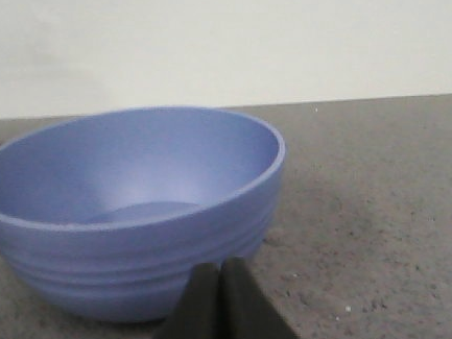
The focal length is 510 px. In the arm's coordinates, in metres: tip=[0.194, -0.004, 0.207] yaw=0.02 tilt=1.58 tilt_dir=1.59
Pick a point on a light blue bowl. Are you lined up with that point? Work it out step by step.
Light blue bowl: pixel (103, 207)
Where the gripper would land if lowered straight down: below the picture
Error right in the picture ≈ -0.077 m
Error up in the picture ≈ 0.190 m
Picture right, in the arm's axes = (cos(yaw), sin(yaw)) = (cos(0.02), sin(0.02)) = (1.000, 0.020)
Picture up, in the arm's axes = (-sin(yaw), cos(yaw)) = (-0.020, 1.000)
Move = error right × picture right + error up × picture up = -0.077 × (1.000, 0.020) + 0.190 × (-0.020, 1.000) = (-0.081, 0.188) m
New position = tip + move = (0.194, -0.004) + (-0.081, 0.188) = (0.113, 0.184) m
Length of the move = √((-0.081)² + 0.188²) = 0.205 m
Lined up (within 0.02 m)? 0.205 ≥ 0.02, so no
